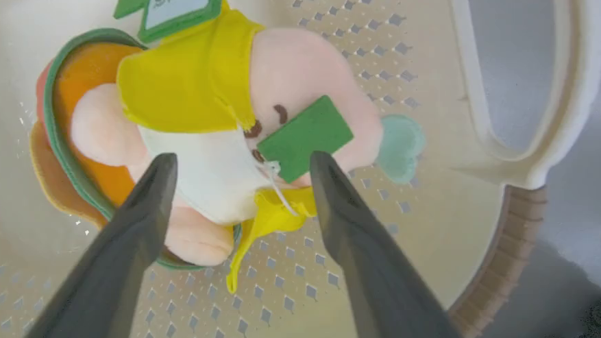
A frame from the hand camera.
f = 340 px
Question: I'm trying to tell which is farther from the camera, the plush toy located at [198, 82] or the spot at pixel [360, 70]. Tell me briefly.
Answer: The spot at pixel [360, 70], I'd say.

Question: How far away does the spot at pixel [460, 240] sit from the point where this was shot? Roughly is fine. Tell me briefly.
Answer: Maybe 6 inches.

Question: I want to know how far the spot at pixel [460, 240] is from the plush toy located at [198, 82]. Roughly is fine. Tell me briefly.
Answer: Approximately 5 inches.

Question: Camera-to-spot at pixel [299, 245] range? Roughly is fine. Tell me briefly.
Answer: Looks like 8 inches.

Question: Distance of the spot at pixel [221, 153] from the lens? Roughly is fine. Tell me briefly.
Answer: Roughly 5 inches from the viewpoint.

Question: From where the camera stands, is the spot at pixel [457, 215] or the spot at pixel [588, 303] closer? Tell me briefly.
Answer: The spot at pixel [457, 215] sits closer.

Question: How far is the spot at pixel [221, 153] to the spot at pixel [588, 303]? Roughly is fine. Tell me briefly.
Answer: About 19 inches apart.

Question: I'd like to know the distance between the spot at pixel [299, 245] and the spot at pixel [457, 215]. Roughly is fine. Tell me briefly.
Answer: They're about 3 inches apart.

